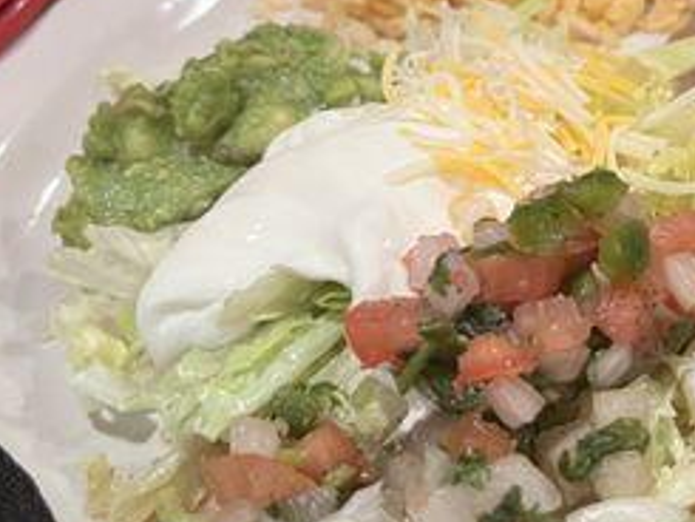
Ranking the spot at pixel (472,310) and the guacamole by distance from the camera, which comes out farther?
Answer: The guacamole
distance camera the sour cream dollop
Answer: ~38.3 cm
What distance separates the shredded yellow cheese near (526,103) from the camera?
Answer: ~40.3 cm
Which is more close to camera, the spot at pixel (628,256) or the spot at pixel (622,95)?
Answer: The spot at pixel (628,256)
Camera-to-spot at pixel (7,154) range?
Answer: ~45.3 cm
